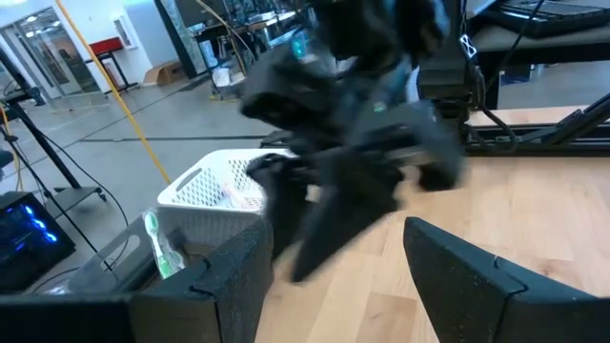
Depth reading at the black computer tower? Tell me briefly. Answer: The camera is separated from the black computer tower by 191.7 cm.
